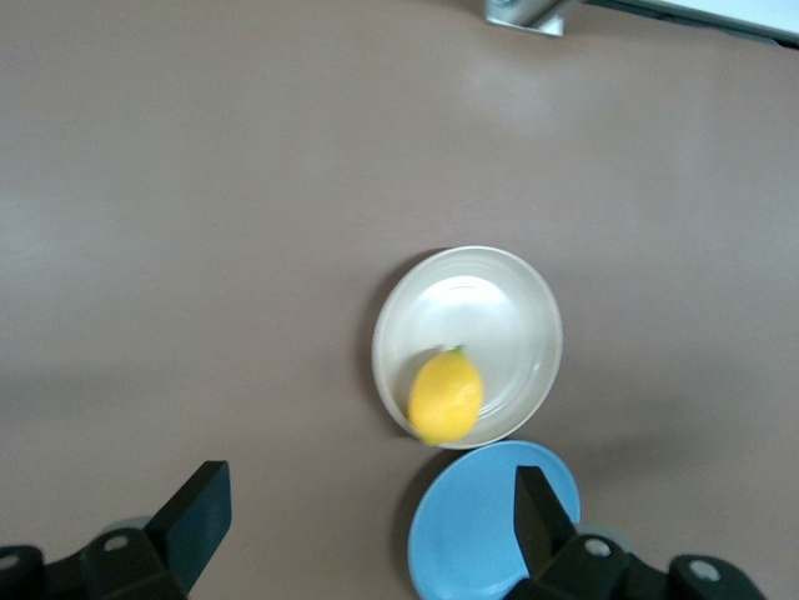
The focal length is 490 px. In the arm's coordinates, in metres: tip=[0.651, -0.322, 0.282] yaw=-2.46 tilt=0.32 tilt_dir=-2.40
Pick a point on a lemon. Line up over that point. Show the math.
Lemon: pixel (445, 403)
Going straight down, the gripper lands at: (291, 355)
Offset right in the picture ≈ 0.128 m
Offset up in the picture ≈ -0.045 m
Picture right, in the arm's axes = (cos(yaw), sin(yaw)) = (cos(-2.46), sin(-2.46)) = (-0.777, -0.630)
Picture up, in the arm's axes = (-sin(yaw), cos(yaw)) = (0.630, -0.777)
Move = offset right × picture right + offset up × picture up = 0.128 × (-0.777, -0.630) + (-0.045) × (0.630, -0.777) = (-0.128, -0.046) m
Goal = tip + move = (0.651, -0.322) + (-0.128, -0.046) = (0.523, -0.368) m
Length of the move = √((-0.128)² + (-0.046)²) = 0.136 m
Lined up already (within 0.02 m)? 0.136 ≥ 0.02, so no
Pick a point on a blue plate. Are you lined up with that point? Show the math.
Blue plate: pixel (465, 555)
Going straight down, the gripper lands at: (291, 355)
Offset right in the picture ≈ 0.167 m
Offset up in the picture ≈ -0.222 m
Picture right, in the arm's axes = (cos(yaw), sin(yaw)) = (cos(-2.46), sin(-2.46)) = (-0.777, -0.630)
Picture up, in the arm's axes = (-sin(yaw), cos(yaw)) = (0.630, -0.777)
Move = offset right × picture right + offset up × picture up = 0.167 × (-0.777, -0.630) + (-0.222) × (0.630, -0.777) = (-0.270, 0.067) m
Goal = tip + move = (0.651, -0.322) + (-0.270, 0.067) = (0.381, -0.255) m
Length of the move = √((-0.270)² + 0.067²) = 0.278 m
Lined up (within 0.02 m)? 0.278 ≥ 0.02, so no
